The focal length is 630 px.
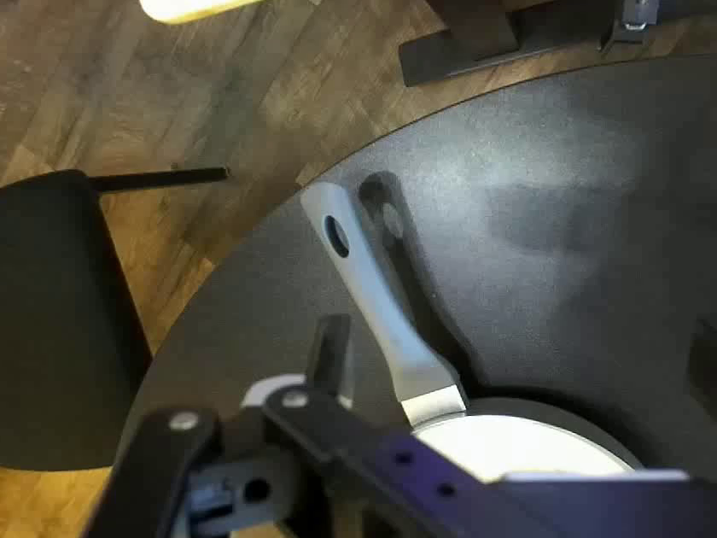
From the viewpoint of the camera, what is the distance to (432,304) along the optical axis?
51.2cm

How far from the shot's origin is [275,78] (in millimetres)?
1338

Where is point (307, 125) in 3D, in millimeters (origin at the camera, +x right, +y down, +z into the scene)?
(-105, -302, 1333)

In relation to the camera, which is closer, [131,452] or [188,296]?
[131,452]

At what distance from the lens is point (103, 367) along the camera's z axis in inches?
38.03

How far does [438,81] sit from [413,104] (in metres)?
0.066

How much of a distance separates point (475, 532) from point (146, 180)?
45.24 inches

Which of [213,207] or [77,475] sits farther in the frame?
[77,475]

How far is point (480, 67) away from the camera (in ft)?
3.782

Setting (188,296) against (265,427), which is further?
(188,296)

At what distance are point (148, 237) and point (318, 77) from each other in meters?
0.553

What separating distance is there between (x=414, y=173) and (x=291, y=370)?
20.5 centimetres

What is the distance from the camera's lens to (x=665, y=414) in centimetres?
46.6

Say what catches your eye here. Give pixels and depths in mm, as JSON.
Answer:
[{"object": "dark table", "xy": [625, 270], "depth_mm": 460}]

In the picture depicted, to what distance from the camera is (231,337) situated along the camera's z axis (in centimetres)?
57.4

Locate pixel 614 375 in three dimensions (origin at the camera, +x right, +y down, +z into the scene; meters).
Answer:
(0.200, 0.083, 0.474)

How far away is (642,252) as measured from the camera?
45.5 cm

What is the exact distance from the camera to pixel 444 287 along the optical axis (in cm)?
50.7
